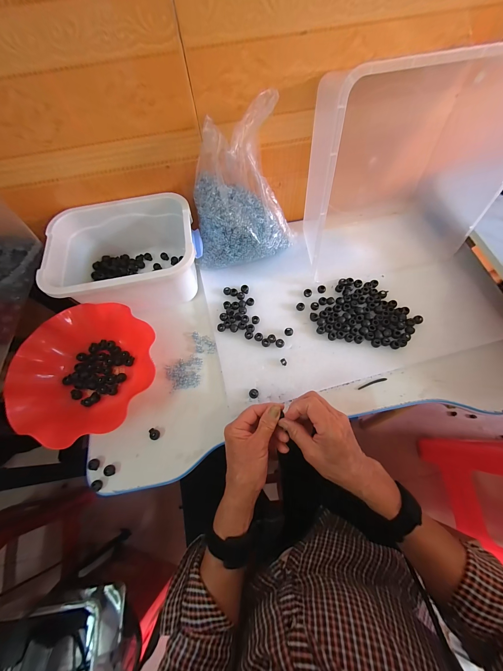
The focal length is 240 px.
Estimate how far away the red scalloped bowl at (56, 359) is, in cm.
40.8
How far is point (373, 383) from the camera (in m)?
0.409
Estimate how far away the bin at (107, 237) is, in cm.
46.3
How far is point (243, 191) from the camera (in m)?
0.369
